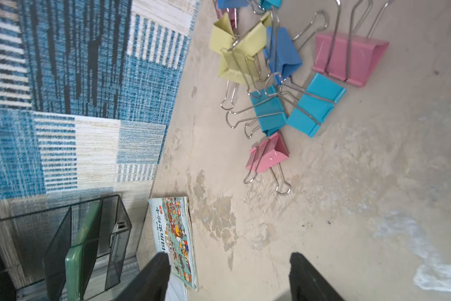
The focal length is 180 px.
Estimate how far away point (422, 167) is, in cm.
13.7
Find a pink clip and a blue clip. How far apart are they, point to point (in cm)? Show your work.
Pink clip: at (276, 155), depth ≈ 21.4 cm
Blue clip: at (274, 122), depth ≈ 21.9 cm
Offset across the image ≈ 3.6 cm
Depth offset = 21.9 - 21.4 = 0.5 cm
Total distance = √(offset across the image² + depth offset²) = √(3.6² + 0.5²) = 3.6 cm
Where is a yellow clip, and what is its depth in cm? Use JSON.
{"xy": [221, 37], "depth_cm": 25.5}
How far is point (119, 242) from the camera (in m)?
0.520
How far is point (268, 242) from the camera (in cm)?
25.0
